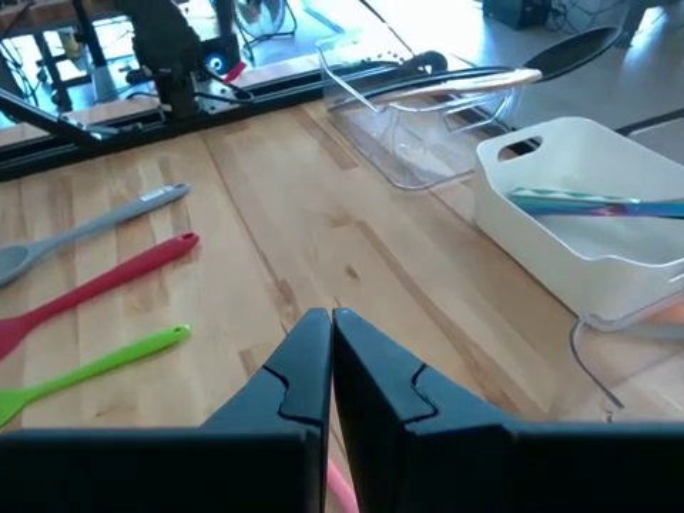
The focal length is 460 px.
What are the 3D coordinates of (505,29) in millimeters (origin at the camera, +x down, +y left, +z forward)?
(-1637, -1163, 3457)

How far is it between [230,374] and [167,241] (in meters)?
0.18

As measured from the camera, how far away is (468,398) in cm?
6.9

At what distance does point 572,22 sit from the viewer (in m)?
3.42

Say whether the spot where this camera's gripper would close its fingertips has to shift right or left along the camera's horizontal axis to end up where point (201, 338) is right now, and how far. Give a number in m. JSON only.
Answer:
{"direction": "left", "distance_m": 0.123}

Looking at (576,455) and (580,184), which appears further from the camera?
(580,184)

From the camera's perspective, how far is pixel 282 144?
643 mm

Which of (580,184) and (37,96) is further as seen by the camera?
(37,96)

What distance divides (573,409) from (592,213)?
191mm

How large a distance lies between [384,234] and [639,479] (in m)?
0.46

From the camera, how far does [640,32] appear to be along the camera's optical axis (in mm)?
3334

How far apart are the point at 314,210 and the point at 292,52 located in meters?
2.97

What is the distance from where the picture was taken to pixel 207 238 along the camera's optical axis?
1.635 feet

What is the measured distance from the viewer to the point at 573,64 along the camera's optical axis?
0.51 meters

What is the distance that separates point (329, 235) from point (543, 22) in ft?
12.23

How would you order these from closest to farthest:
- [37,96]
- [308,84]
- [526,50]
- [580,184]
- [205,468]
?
[205,468] → [580,184] → [308,84] → [37,96] → [526,50]

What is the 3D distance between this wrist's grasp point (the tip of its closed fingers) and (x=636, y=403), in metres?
0.33

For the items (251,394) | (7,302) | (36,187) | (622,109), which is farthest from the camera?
(622,109)

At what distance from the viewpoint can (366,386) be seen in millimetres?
78

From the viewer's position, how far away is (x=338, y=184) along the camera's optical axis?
22.27 inches

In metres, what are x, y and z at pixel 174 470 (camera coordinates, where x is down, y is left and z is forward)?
(0.016, 0.013, 0.034)

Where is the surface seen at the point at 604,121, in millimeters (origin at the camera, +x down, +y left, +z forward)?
(-676, -1308, 2459)

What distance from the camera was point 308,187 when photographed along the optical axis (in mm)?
565

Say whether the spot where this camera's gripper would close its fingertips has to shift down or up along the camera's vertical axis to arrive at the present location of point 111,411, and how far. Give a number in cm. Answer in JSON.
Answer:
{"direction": "down", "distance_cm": 10.4}

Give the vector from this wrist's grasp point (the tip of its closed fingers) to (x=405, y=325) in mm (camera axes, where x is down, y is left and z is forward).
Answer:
(41, -54, 299)

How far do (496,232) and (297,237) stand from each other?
0.20 metres

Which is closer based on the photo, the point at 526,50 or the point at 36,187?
the point at 36,187
